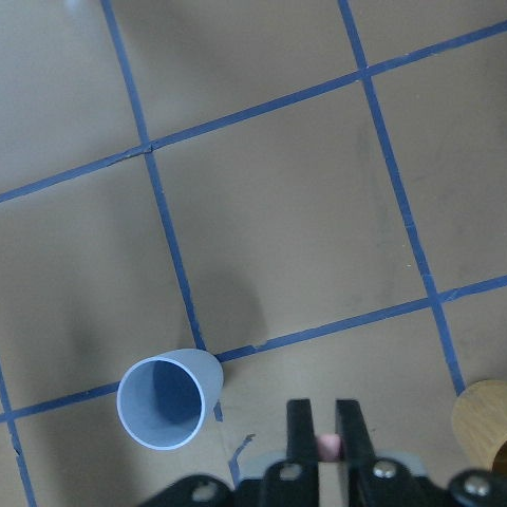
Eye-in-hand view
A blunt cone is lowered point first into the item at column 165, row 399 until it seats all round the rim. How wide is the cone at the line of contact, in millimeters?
72
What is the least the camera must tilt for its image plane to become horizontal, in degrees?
12
